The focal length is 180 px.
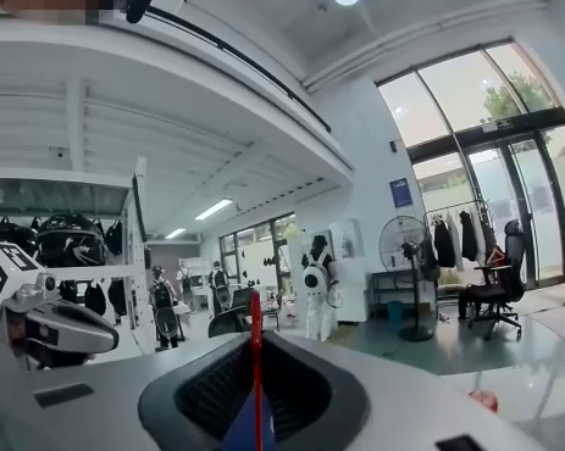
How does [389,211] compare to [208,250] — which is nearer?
[389,211]

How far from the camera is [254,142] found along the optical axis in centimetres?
222.2

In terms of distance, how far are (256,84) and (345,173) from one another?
208.1cm

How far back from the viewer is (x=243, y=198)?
393.6 centimetres

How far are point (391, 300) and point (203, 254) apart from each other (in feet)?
16.537

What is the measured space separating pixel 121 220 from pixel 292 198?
3369 millimetres

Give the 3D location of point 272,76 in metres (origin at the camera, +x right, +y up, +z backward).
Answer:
(-0.082, 2.182, -2.334)

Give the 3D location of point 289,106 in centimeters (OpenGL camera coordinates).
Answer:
(10.2, 125.3, -180.2)

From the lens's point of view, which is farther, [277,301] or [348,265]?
[277,301]

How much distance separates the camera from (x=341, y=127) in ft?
11.653

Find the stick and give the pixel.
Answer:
[256, 327]

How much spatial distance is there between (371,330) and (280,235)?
289.5 centimetres

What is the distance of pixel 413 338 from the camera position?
5.550ft

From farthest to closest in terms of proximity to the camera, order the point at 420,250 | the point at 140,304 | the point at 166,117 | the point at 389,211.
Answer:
the point at 389,211
the point at 420,250
the point at 166,117
the point at 140,304

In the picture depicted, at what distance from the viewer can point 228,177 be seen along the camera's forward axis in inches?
101.00

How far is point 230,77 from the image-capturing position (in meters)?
1.331

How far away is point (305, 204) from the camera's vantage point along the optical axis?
3.958 m

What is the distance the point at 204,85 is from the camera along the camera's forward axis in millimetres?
1092
